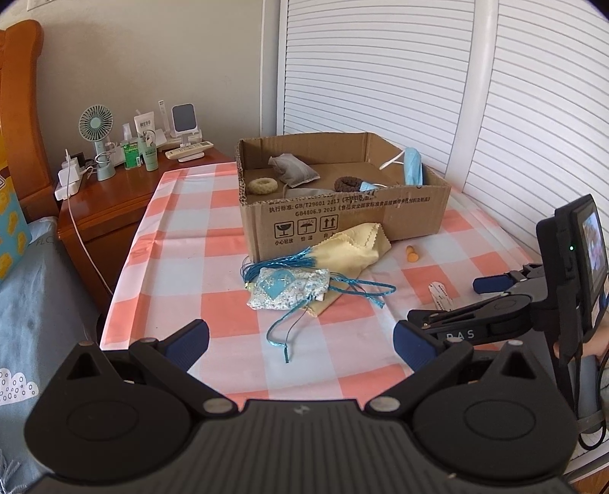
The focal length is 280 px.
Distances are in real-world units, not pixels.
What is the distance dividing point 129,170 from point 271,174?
475 mm

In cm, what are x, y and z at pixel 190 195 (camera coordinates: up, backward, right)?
(9.6, -42.9, -18.3)

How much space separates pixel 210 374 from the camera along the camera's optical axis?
0.21 m

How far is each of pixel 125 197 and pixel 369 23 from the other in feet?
2.46

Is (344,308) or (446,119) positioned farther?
(446,119)

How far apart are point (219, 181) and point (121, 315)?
0.985 feet

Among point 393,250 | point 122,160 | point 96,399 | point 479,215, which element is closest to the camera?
point 96,399

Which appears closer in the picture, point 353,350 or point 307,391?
point 307,391

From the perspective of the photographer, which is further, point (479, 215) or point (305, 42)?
point (305, 42)

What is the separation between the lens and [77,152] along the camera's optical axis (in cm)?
67.0

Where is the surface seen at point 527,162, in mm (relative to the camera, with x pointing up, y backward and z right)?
(169, -380, 413)

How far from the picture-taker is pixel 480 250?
0.35m

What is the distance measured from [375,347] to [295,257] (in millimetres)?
131

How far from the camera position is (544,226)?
139 mm

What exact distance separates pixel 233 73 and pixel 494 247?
989mm

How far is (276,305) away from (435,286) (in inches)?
7.01

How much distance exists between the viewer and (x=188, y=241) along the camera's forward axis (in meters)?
0.34

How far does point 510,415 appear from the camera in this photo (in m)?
0.04

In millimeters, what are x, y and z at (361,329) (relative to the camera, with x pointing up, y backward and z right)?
(-69, -252, 54)

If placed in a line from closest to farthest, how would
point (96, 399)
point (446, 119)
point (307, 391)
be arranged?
point (96, 399) < point (307, 391) < point (446, 119)

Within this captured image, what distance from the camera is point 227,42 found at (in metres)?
0.77

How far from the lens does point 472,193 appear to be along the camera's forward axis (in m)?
0.51

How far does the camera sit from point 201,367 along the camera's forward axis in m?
0.21
